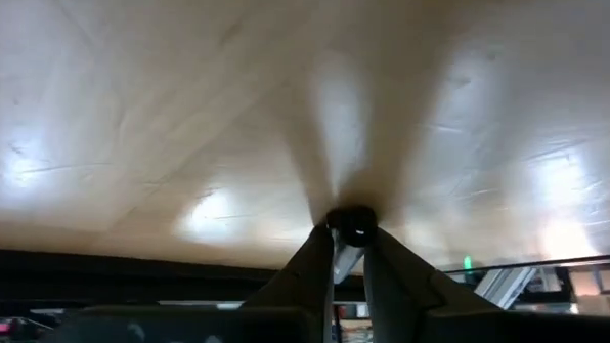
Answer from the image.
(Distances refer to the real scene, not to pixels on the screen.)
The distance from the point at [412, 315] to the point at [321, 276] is 1.9 cm.
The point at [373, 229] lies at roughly 9.5 cm from the camera.
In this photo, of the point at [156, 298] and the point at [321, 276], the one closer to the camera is the point at [321, 276].
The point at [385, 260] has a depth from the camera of 7.6 cm.
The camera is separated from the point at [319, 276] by 6.7 cm.
